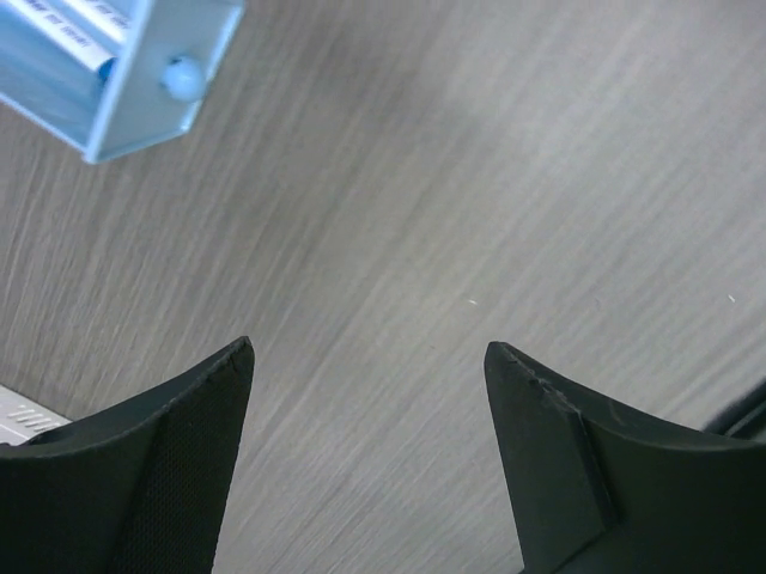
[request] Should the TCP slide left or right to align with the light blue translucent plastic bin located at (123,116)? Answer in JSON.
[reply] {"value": "left"}
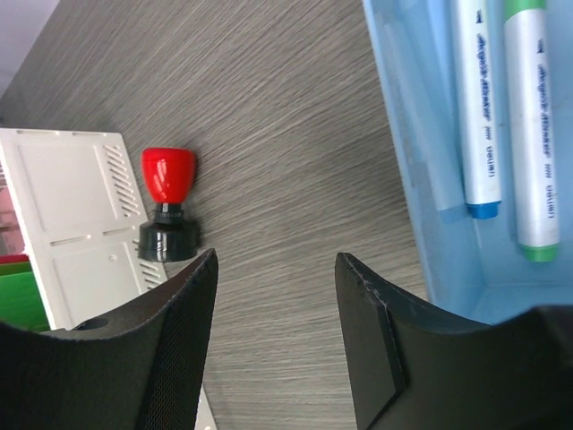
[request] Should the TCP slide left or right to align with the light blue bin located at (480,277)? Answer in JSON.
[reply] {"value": "right"}
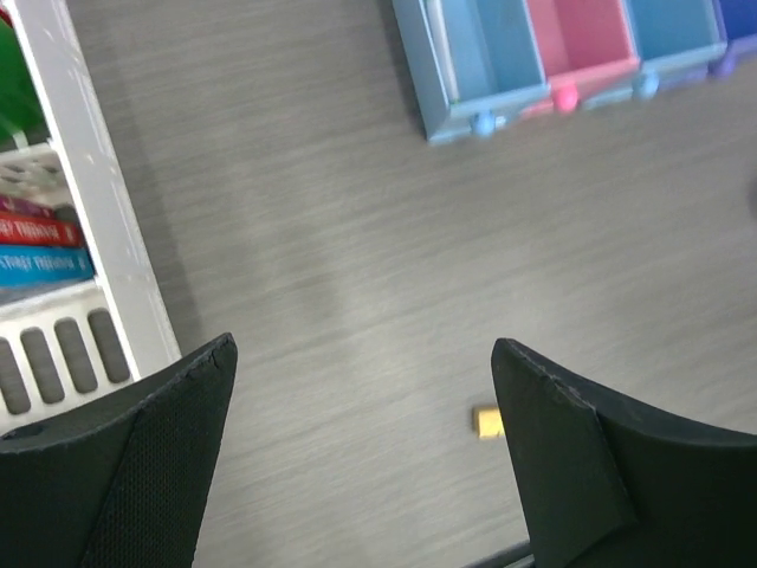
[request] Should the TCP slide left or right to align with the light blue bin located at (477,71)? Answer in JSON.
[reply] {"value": "right"}
